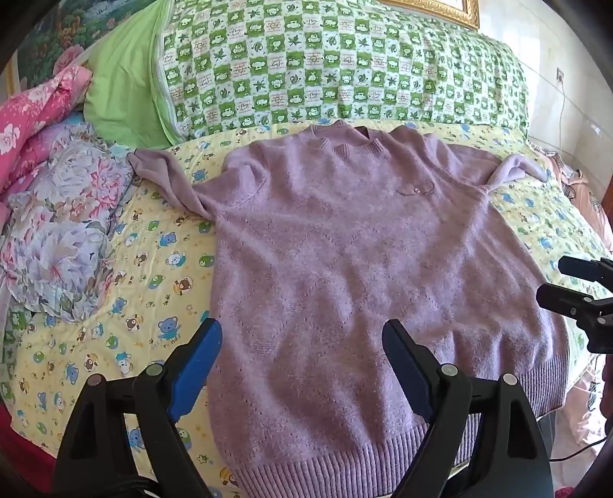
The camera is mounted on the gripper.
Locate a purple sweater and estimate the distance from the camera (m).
x=364, y=261, 0.296 m
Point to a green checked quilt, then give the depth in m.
x=345, y=69, 0.410 m
